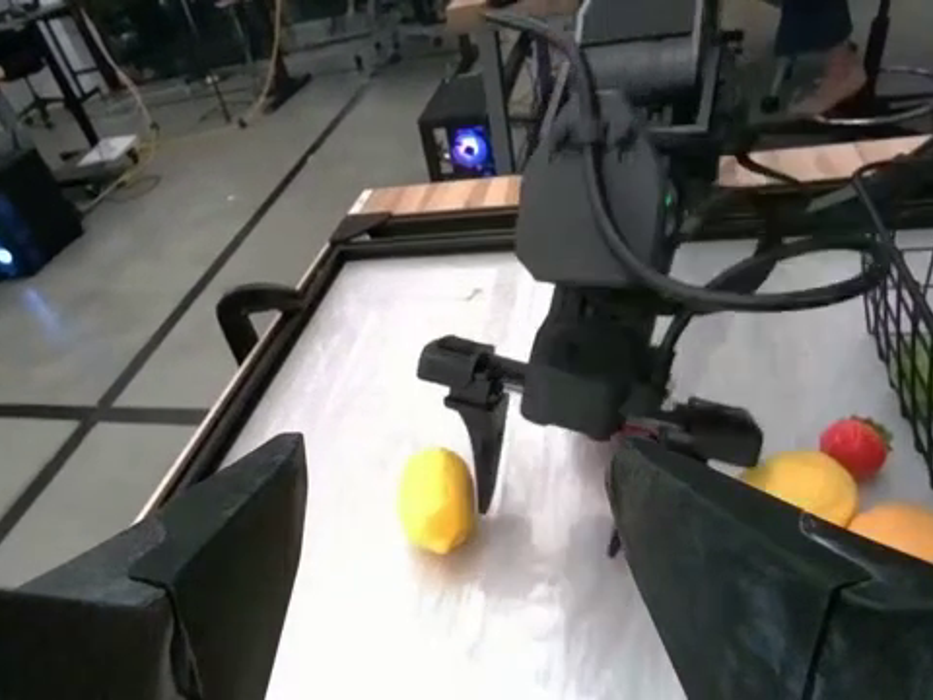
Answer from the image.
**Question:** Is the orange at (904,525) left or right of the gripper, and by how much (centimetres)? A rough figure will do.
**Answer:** Right by 23 centimetres

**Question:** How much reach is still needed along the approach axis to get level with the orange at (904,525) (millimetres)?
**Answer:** 160 millimetres

